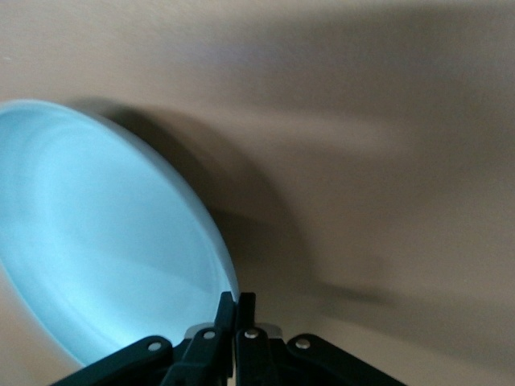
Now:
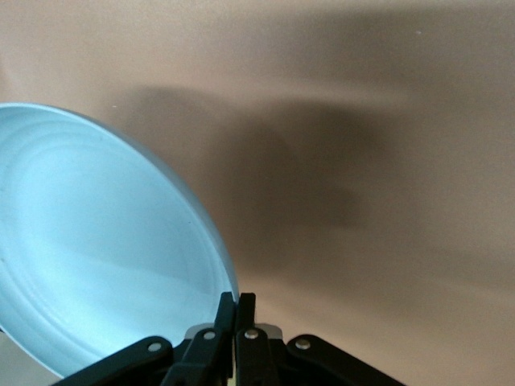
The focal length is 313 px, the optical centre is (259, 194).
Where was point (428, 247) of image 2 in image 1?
[434, 262]
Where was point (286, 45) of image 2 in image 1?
out of view
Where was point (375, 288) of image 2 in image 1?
[354, 318]
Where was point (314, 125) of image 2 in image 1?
[265, 71]
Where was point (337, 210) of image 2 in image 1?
[301, 204]
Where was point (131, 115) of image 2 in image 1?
[32, 71]
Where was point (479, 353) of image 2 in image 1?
out of view
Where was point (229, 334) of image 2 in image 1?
on the gripper
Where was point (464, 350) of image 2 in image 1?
out of view
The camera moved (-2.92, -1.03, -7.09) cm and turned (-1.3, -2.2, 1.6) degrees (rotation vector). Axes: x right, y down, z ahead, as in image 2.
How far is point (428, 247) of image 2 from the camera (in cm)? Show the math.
Same point in image 1: (434, 262)
Lens distortion: small
With the camera's turn undone = (434, 262) rotated by (1.3, 2.2, -1.6) degrees = (451, 251)
Shift in x = 451 - 428 = 23 px
Pixels from centre = 451 - 259 = 192 px
Depth = (focal length · move right - pixels from centre · move ahead) / shift = (313 · (-2.92) - 192 · (-7.09)) / 23 = (-913.96 - (-1361.28)) / 23 = 447.32 / 23 = 19.4 cm
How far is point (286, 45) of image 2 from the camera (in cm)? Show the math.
Same point in image 1: out of view, so can't triangulate
Depth by eye ≈ 18.6 cm
